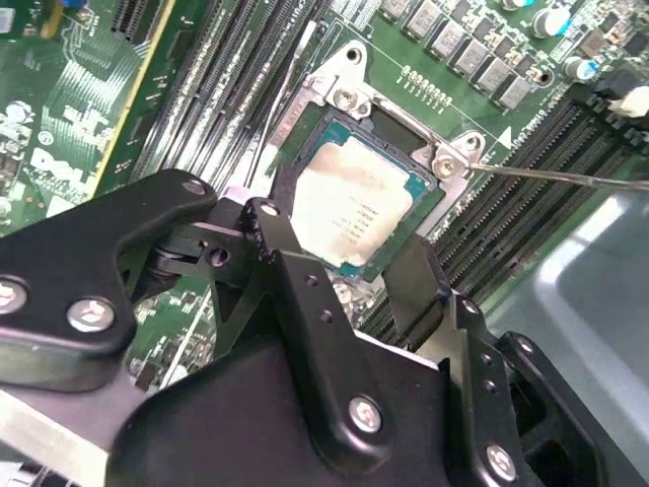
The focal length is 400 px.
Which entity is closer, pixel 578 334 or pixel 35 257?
pixel 35 257

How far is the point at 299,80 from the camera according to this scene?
5.64 inches

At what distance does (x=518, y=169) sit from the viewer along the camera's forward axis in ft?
0.470

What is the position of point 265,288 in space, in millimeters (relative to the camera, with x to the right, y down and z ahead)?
(-13, 11, 90)

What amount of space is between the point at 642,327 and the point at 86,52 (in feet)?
0.700

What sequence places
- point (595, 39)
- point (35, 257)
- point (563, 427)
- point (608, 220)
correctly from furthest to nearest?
point (608, 220) > point (595, 39) > point (563, 427) > point (35, 257)

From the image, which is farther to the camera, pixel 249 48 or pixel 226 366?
pixel 249 48

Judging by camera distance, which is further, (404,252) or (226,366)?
(404,252)

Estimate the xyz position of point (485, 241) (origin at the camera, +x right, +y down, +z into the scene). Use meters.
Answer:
(0.070, 0.000, 0.173)

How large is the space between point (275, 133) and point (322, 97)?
22 millimetres

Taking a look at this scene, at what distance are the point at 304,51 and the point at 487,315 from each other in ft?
0.468

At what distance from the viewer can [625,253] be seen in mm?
153

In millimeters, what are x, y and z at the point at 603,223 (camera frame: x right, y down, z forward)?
(119, -7, 168)

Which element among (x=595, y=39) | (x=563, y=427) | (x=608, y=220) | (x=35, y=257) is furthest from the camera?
(x=608, y=220)

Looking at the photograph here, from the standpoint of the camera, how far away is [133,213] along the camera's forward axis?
0.082 metres

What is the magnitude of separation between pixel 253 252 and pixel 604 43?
141 mm

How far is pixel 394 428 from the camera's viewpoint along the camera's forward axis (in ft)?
0.204

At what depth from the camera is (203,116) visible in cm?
14.8

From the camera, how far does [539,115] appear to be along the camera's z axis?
15.1 centimetres

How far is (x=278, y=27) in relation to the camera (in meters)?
0.135

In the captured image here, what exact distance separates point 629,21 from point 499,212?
7.7cm

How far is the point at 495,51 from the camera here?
0.140 metres

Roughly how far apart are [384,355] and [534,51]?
4.85 inches
